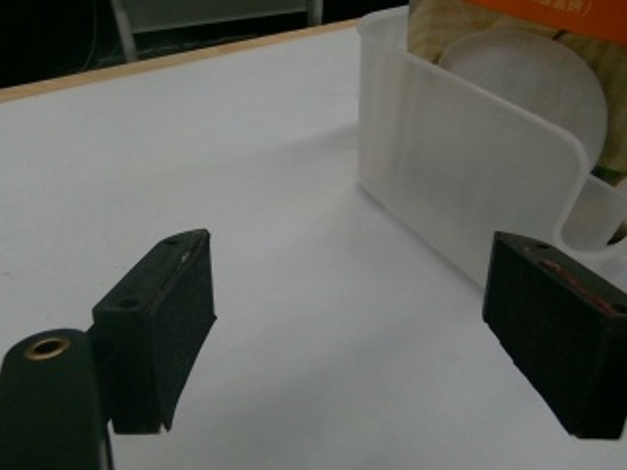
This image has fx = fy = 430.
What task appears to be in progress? Possibly approaching a bin to pick up an item.
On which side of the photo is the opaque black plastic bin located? The bin on the right side of the photo is not opaque black but translucent and whitish.
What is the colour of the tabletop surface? The tabletop surface is white.
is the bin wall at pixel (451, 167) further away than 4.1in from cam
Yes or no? Yes.
